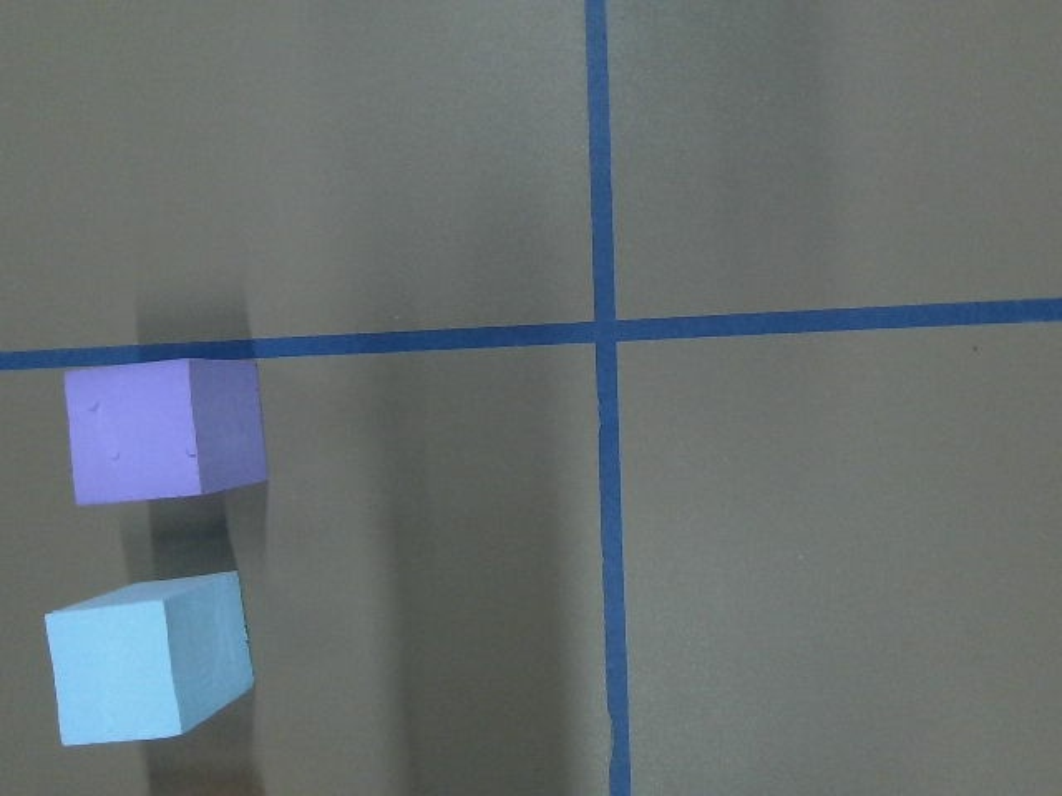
the purple block @ column 163, row 431 span across (cm)	6.0
the blue block @ column 150, row 657 distance from the purple block @ column 163, row 431 (cm)	9.9
distance from camera to the blue block @ column 150, row 657 (cm)	33.3
